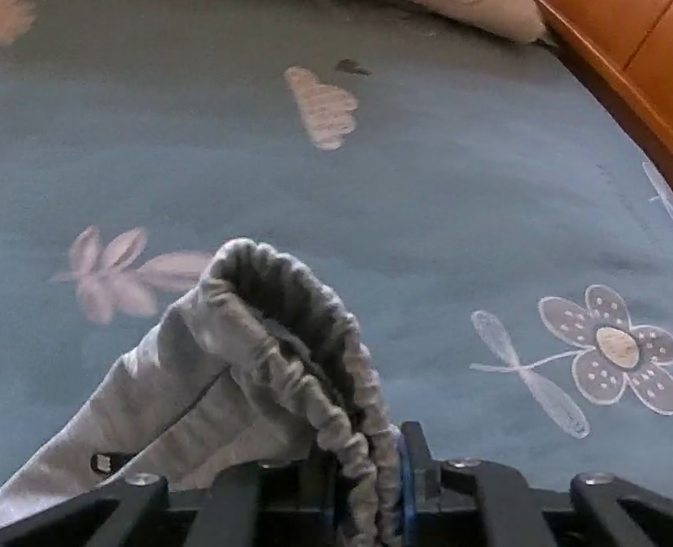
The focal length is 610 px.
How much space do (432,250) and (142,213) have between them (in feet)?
0.745

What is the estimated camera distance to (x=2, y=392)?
286 millimetres

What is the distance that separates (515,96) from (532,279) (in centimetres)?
34.6

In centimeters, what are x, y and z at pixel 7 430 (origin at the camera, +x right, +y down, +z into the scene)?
(-17.3, 8.0, 27.4)

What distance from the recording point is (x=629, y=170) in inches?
28.56

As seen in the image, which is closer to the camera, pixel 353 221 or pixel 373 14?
pixel 353 221

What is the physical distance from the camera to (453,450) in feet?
1.178

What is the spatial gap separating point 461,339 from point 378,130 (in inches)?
9.51

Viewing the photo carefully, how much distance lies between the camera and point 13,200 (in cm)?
37.0

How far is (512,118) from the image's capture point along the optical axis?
698mm

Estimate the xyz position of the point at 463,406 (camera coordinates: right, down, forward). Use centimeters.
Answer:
(8.3, 8.7, 38.4)

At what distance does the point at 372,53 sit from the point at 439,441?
0.488 meters

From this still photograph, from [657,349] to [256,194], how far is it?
382mm

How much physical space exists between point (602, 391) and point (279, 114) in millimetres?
366

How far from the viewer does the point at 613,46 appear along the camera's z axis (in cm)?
84.6

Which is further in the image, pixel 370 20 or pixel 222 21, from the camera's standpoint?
pixel 370 20

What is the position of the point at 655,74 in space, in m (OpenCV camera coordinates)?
(0.475, -0.304, 0.779)

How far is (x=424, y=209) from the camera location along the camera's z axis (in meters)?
0.512

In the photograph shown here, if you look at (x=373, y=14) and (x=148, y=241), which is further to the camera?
(x=373, y=14)

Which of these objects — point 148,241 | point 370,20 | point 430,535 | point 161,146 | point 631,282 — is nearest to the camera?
point 430,535

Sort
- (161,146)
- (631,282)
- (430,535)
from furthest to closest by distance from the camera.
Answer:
(631,282) → (161,146) → (430,535)

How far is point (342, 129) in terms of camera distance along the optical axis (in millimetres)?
551

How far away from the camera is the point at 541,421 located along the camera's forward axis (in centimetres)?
39.9
